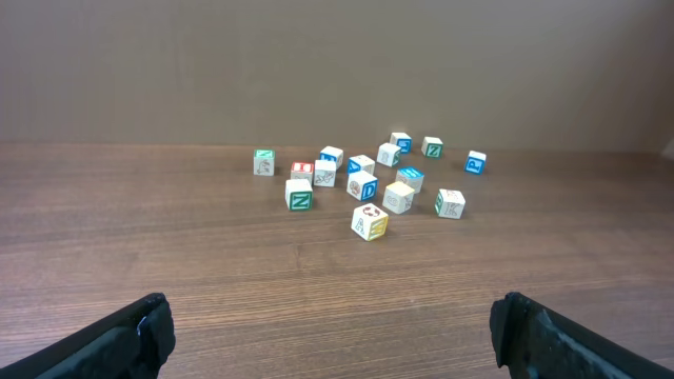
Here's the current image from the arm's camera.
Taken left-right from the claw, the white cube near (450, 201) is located 15cm right.
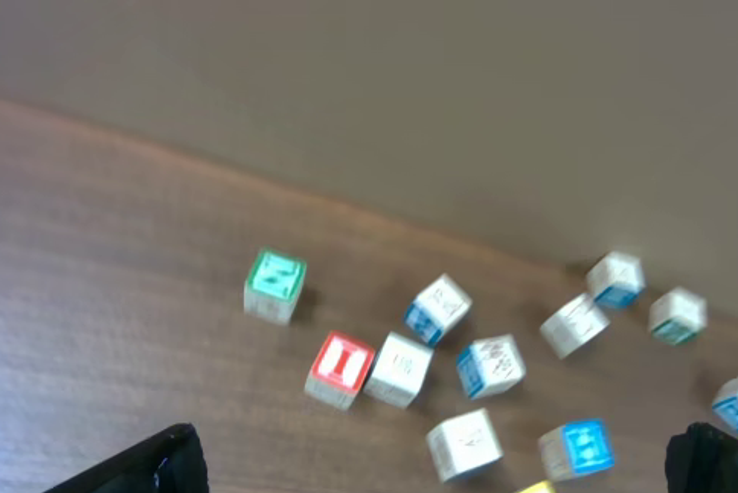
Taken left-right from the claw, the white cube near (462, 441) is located 1cm right.
